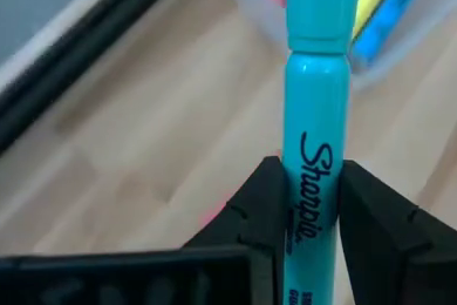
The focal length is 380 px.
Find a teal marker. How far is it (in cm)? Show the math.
Location: (315, 72)
Opposite edges: (283, 120), (344, 122)
Span in the image = √((344 - 283)² + (122 - 120)²) = 61 px
Real span ≈ 1.4 cm
Depth = focal length · real span / span in the image = 380 · 1.4 / 61 = 8.7 cm
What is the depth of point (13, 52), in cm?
24.2
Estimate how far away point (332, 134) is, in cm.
8.7
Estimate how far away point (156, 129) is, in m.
0.239
